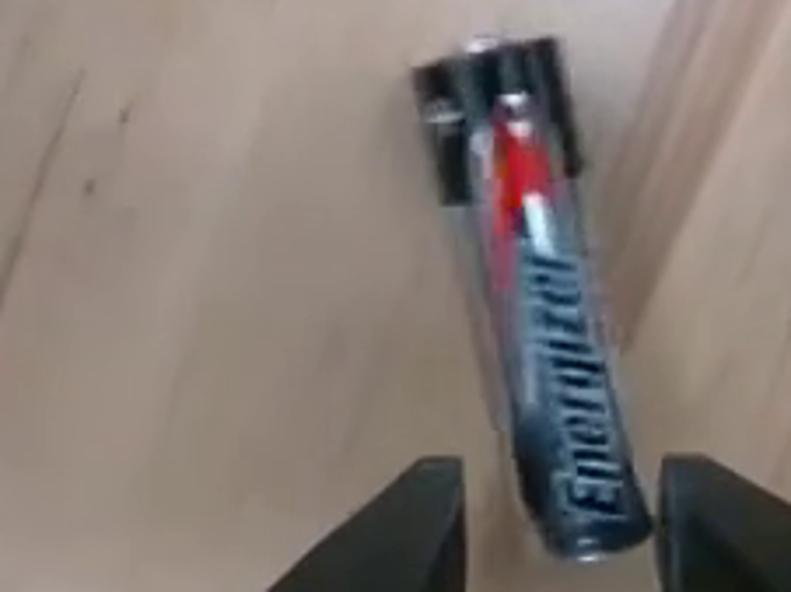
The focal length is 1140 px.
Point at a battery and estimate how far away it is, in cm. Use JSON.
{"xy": [491, 92], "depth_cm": 9.6}
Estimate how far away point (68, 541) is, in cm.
10.6
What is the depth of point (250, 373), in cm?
10.7
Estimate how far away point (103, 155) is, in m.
0.101
